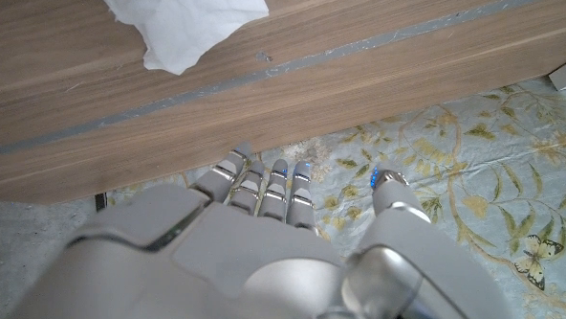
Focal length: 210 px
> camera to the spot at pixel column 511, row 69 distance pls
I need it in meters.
0.45 meters
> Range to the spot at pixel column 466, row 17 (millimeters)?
291 millimeters
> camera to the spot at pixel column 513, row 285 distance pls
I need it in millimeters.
346 millimeters
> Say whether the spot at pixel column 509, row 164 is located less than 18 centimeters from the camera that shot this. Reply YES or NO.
NO
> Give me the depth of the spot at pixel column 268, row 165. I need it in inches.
21 inches
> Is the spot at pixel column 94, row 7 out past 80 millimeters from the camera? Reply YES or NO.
YES
